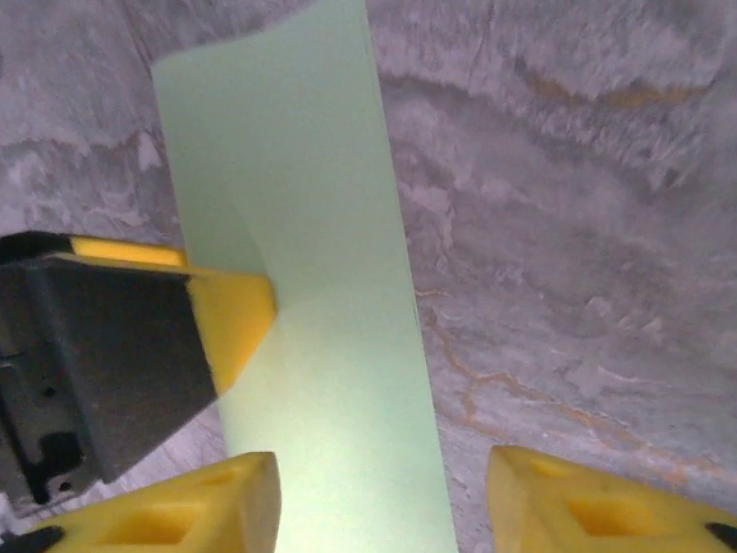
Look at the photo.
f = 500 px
<question>Report the depth value at the sheet located at [326, 296].
a: 15 inches
b: 7 inches</question>
<answer>b: 7 inches</answer>
<question>Calculate the distance from the spot at pixel [23, 196] to the sheet located at [326, 296].
a: 13 inches
b: 8 inches
c: 5 inches</question>
<answer>a: 13 inches</answer>
<question>What's the z-distance of the spot at pixel [687, 392] from the camera?
a: 4 inches
b: 3 inches</question>
<answer>a: 4 inches</answer>
<question>Which is at less depth: the spot at pixel [627, 402] or the spot at pixel [262, 365]?
a: the spot at pixel [627, 402]
b: the spot at pixel [262, 365]</question>
<answer>a: the spot at pixel [627, 402]</answer>
<question>distance the spot at pixel [627, 402] and the spot at pixel [552, 69]
a: 2 inches
b: 5 inches
c: 1 inch
d: 3 inches</question>
<answer>d: 3 inches</answer>
